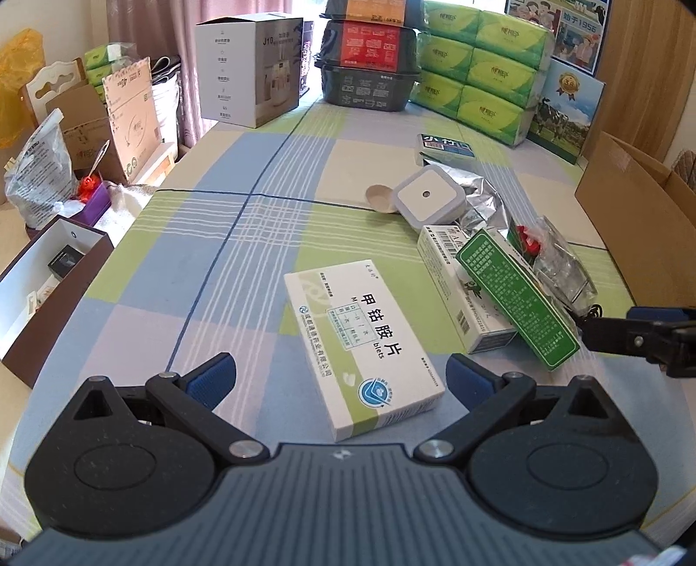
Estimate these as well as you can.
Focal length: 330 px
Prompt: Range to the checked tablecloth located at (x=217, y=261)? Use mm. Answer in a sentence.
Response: The checked tablecloth located at (x=217, y=261) appears at a camera distance of 274 millimetres.

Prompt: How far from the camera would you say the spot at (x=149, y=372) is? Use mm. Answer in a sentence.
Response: The estimated depth of the spot at (x=149, y=372) from the camera is 193 millimetres.

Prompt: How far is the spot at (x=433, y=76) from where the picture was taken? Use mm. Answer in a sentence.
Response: The spot at (x=433, y=76) appears at a camera distance of 555 millimetres.

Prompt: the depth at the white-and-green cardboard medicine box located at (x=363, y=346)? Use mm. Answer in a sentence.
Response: Judging by eye, the white-and-green cardboard medicine box located at (x=363, y=346) is 198 millimetres from the camera.

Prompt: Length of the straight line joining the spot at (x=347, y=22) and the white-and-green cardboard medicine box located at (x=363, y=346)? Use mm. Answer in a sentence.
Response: Between the spot at (x=347, y=22) and the white-and-green cardboard medicine box located at (x=363, y=346), the distance is 547 millimetres.

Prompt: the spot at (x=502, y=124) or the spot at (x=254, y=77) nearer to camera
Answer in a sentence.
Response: For the spot at (x=502, y=124) versus the spot at (x=254, y=77), closer to the camera is the spot at (x=254, y=77).

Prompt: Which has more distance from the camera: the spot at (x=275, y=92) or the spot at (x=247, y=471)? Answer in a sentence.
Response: Of the spot at (x=247, y=471) and the spot at (x=275, y=92), the one farther from the camera is the spot at (x=275, y=92).

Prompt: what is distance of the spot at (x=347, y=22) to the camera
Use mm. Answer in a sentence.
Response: From where the picture was taken, the spot at (x=347, y=22) is about 443 millimetres away.

